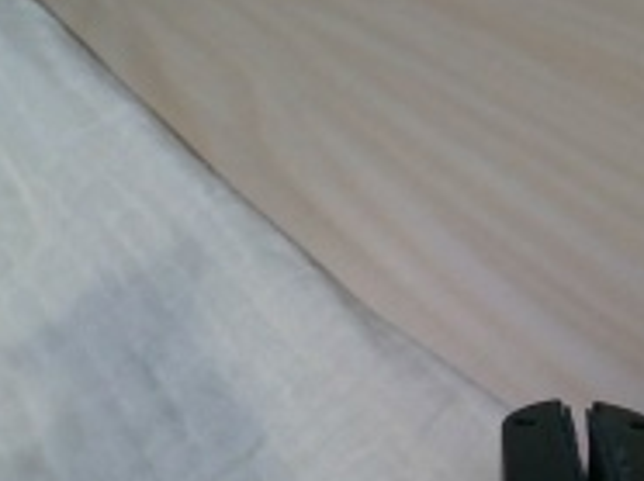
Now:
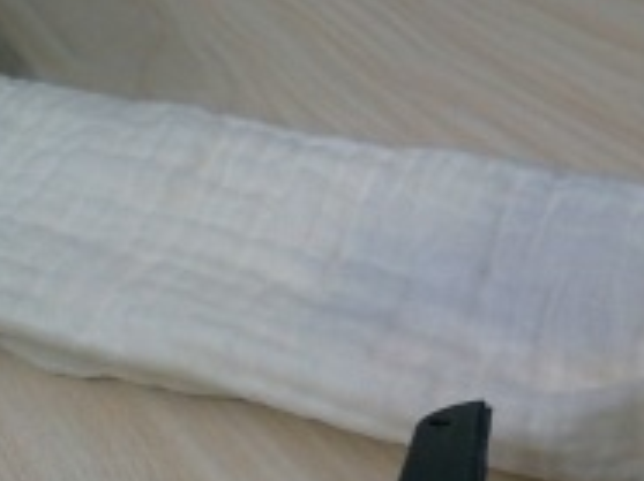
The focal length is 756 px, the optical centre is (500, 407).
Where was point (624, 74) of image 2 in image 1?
out of view
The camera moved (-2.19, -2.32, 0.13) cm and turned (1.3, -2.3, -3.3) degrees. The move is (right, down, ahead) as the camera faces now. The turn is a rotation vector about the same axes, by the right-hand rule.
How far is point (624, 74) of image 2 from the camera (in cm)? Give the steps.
In image 1: out of view, so can't triangulate
Depth ≈ 20.6 cm
